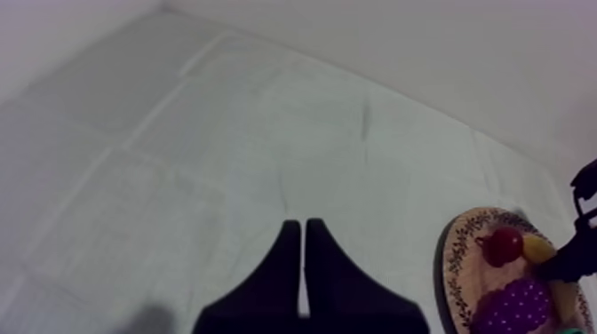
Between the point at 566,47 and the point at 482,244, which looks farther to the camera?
the point at 566,47

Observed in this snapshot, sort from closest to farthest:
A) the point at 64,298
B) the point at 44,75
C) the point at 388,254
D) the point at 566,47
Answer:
1. the point at 64,298
2. the point at 388,254
3. the point at 44,75
4. the point at 566,47

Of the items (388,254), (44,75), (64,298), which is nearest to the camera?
(64,298)

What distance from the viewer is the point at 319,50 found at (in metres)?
0.64

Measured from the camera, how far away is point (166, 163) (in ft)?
1.24

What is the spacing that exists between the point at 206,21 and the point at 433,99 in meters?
0.49

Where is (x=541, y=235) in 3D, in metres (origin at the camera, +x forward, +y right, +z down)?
(0.433, 0.381, 0.103)

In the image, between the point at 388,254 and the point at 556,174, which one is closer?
the point at 388,254

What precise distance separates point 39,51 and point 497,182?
0.80m

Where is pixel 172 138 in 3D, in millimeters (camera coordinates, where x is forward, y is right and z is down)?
(409, -157, -40)

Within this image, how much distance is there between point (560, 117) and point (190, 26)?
0.82 metres

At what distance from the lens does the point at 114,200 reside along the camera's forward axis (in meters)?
0.32

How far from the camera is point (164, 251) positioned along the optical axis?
0.30 metres

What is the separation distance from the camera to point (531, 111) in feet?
1.97

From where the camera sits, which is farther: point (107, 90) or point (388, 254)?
point (107, 90)

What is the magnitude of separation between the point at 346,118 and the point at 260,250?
0.28 meters

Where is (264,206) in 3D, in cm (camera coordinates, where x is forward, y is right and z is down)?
(37.1, -3.7, 4.0)

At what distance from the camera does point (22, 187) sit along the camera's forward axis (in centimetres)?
29.4

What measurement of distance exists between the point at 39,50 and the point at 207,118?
0.31 metres

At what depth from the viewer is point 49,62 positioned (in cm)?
42.7

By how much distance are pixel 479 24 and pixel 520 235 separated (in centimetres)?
38.9

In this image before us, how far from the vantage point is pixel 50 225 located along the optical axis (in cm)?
27.8

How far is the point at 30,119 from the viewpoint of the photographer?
36.1 cm
